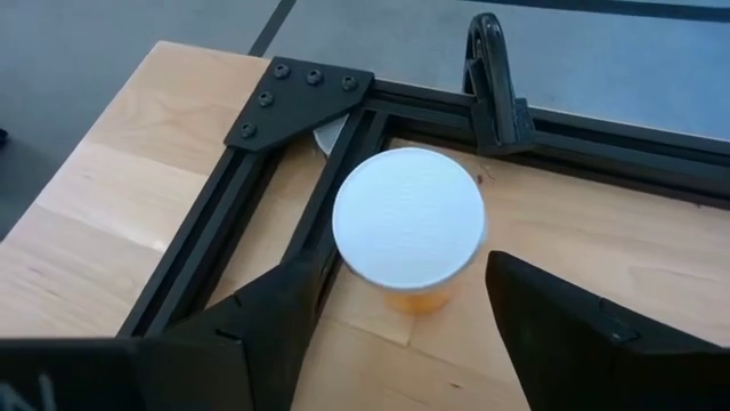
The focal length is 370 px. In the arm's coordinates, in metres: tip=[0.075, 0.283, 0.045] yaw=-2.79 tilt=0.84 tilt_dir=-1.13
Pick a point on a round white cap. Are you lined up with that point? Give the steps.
Round white cap: at (408, 219)
Where the gripper would land if it went straight down: (402, 273)
Gap right in the picture ~ 0.003 m
Gap up in the picture ~ 0.014 m
Picture right, in the arm's axes = (cos(yaw), sin(yaw)) = (cos(-2.79), sin(-2.79)) = (-0.939, -0.344)
Picture up, in the arm's axes = (-sin(yaw), cos(yaw)) = (0.344, -0.939)
Move = gap right * picture right + gap up * picture up = 0.003 * (-0.939, -0.344) + 0.014 * (0.344, -0.939) = (0.002, -0.014) m
Target = tip + move = (0.075, 0.283) + (0.002, -0.014) = (0.077, 0.269) m
Length of the move = sqrt(0.002**2 + (-0.014)**2) = 0.014 m
Lined up (within 0.02 m)? 0.014 < 0.02, so yes
